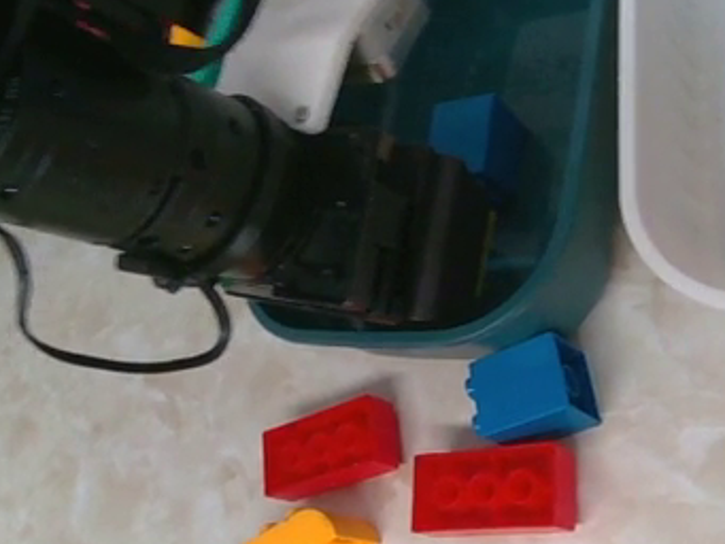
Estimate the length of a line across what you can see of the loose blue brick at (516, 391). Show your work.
Real size ≈ 4.8 cm
Edges: (472, 401), (591, 376)
Size in pixels = √((591 − 472)² + (401 − 376)²) = 122 px
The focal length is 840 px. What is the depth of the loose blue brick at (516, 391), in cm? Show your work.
Depth = focal length × real size / size in pixels = 840 × 4.8 / 122 = 33.0 cm
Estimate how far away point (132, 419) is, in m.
0.488
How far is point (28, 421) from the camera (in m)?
0.546
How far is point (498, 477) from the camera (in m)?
0.323
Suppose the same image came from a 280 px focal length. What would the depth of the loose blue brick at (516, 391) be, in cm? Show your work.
Depth = focal length × real size / size in pixels = 280 × 4.8 / 122 = 11.0 cm
